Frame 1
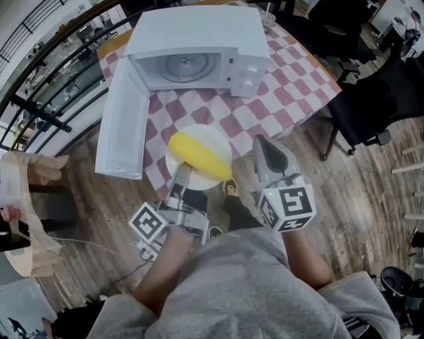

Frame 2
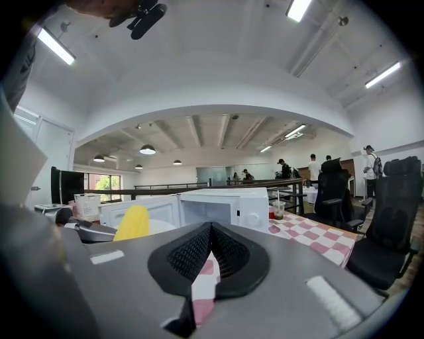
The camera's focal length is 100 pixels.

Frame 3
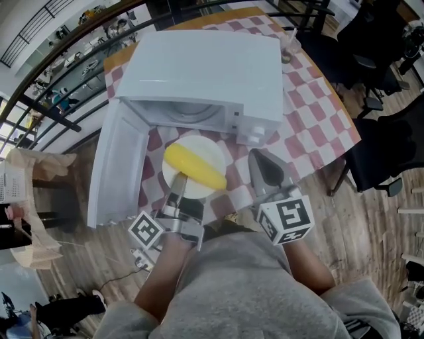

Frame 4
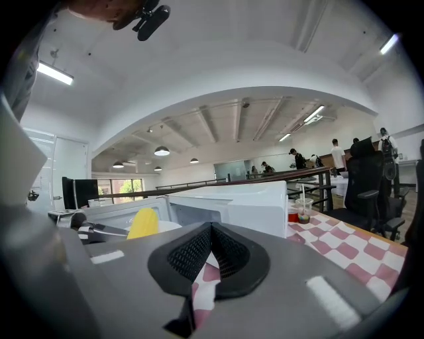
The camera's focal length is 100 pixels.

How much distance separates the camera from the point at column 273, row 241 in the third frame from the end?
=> 0.06 m.
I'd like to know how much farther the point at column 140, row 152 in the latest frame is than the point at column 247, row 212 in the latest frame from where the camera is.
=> 4.41 m.
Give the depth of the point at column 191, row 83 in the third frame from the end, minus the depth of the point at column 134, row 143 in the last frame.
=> -2.58 m.
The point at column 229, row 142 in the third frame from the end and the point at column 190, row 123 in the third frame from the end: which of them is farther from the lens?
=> The point at column 229, row 142 in the third frame from the end.
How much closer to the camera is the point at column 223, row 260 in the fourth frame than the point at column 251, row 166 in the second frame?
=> 4.91 m.
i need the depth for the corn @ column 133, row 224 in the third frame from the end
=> 0.13 m.
